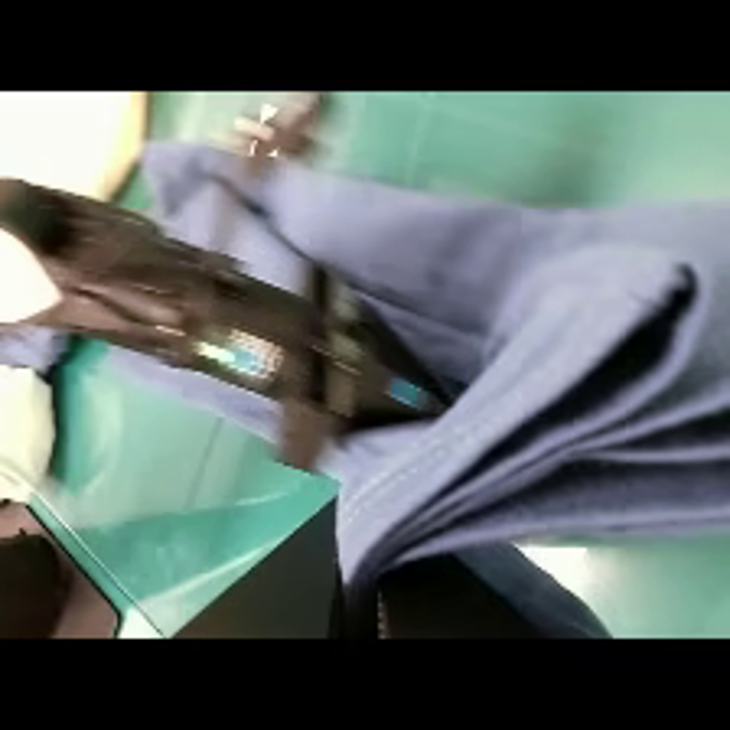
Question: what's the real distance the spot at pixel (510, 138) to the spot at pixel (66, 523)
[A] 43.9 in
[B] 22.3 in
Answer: B

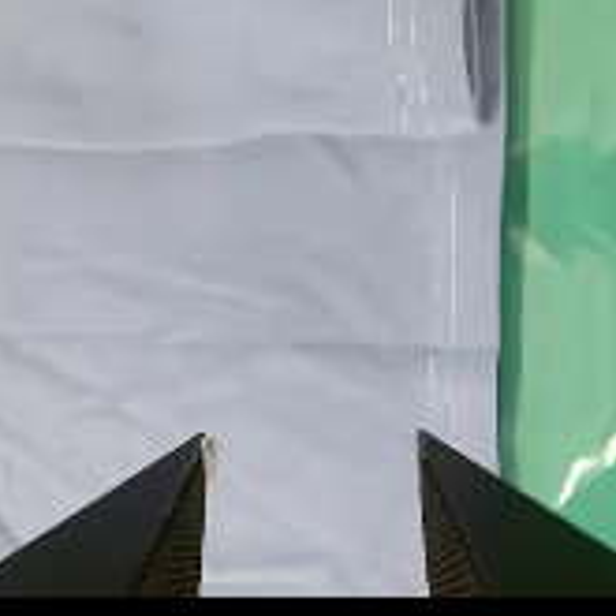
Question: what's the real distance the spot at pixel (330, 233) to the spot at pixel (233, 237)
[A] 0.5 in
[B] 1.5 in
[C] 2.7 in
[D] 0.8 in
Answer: B

